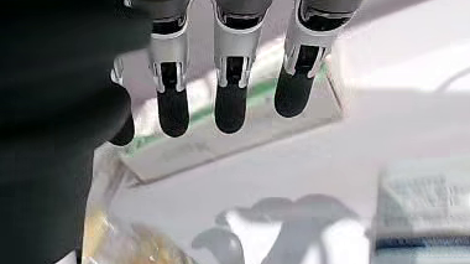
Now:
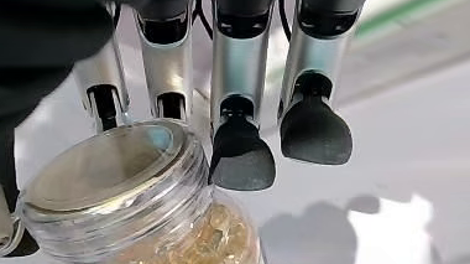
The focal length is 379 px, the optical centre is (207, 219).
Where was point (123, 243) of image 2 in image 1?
moved
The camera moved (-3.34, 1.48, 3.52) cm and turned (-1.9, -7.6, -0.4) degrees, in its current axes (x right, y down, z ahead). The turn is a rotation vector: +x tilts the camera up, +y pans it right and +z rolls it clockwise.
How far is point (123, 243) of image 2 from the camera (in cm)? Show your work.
Match in image 1: it moved, so can't triangulate
Estimated depth ≈ 7.3 cm
